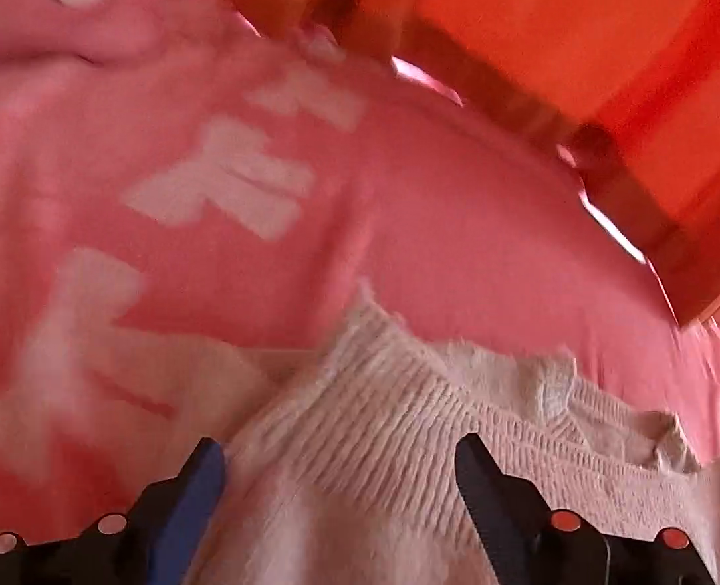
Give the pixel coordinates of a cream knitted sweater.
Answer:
(372, 433)

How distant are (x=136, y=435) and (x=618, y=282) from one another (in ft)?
1.423

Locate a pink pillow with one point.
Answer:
[60,14]

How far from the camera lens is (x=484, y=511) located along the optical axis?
0.279 feet

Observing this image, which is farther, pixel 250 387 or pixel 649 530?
pixel 649 530

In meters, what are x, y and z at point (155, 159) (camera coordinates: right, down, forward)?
(-0.118, -0.081, 0.211)

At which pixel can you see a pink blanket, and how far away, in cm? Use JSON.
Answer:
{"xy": [86, 220], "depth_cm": 16.9}

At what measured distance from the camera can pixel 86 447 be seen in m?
0.115

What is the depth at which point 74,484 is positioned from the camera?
106 millimetres

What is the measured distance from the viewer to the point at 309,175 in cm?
25.1

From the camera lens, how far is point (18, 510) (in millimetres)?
91

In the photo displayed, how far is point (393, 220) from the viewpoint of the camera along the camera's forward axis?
0.842 ft

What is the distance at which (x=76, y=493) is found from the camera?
105mm

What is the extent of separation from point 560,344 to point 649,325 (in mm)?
198

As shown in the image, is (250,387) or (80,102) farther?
(80,102)

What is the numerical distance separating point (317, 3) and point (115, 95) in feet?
0.776

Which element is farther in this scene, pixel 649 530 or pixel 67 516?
pixel 649 530

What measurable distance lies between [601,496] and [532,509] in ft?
0.553

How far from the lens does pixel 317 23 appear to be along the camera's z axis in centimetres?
37.0

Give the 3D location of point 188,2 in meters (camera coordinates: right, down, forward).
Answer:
(-0.150, -0.272, 0.283)
